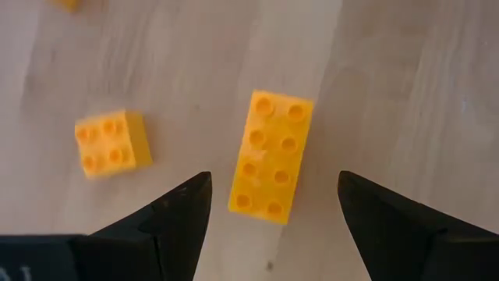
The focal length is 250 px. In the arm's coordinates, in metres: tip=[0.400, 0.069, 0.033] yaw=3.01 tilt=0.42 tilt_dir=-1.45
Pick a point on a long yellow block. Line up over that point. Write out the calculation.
Long yellow block: pixel (273, 156)
Where the gripper would land: (276, 180)
Offset right in the picture ≈ -0.002 m
Offset up in the picture ≈ 0.013 m
Picture right, in the arm's axes = (cos(yaw), sin(yaw)) = (cos(3.01), sin(3.01)) = (-0.991, 0.131)
Picture up, in the arm's axes = (-sin(yaw), cos(yaw)) = (-0.131, -0.991)
Move = offset right · picture right + offset up · picture up = -0.002 · (-0.991, 0.131) + 0.013 · (-0.131, -0.991) = (0.000, -0.013) m
Goal = tip + move = (0.400, 0.069) + (0.000, -0.013) = (0.400, 0.056) m
Distance to move = √(0.000² + (-0.013)²) = 0.013 m
Lined up to begin with (within 0.02 m)? 0.013 < 0.02, so yes
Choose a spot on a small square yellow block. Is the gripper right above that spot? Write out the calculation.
Small square yellow block: pixel (111, 144)
Where the gripper would land: (276, 180)
Offset right in the picture ≈ -0.100 m
Offset up in the picture ≈ 0.021 m
Picture right, in the arm's axes = (cos(yaw), sin(yaw)) = (cos(3.01), sin(3.01)) = (-0.991, 0.131)
Picture up, in the arm's axes = (-sin(yaw), cos(yaw)) = (-0.131, -0.991)
Move = offset right · picture right + offset up · picture up = -0.100 · (-0.991, 0.131) + 0.021 · (-0.131, -0.991) = (0.096, -0.034) m
Goal = tip + move = (0.400, 0.069) + (0.096, -0.034) = (0.496, 0.035) m
Distance to move = √(0.096² + (-0.034)²) = 0.102 m
Lined up (within 0.02 m)? 0.102 ≥ 0.02, so no
